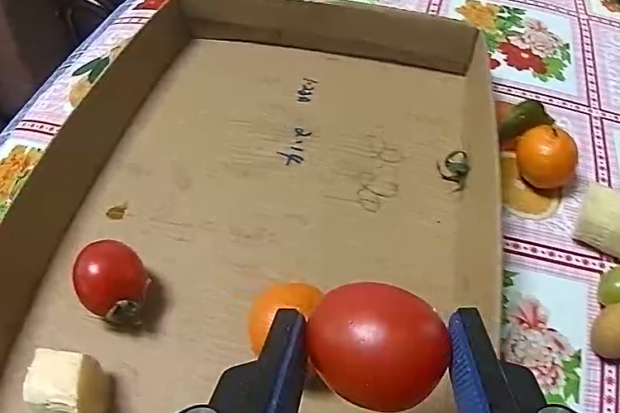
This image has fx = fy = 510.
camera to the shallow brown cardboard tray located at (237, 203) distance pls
24.0 cm, roughly.

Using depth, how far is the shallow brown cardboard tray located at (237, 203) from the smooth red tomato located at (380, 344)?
Just about 15.0 cm.

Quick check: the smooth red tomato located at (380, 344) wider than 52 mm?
no

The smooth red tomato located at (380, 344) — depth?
The camera is 11.0 cm from the smooth red tomato located at (380, 344).

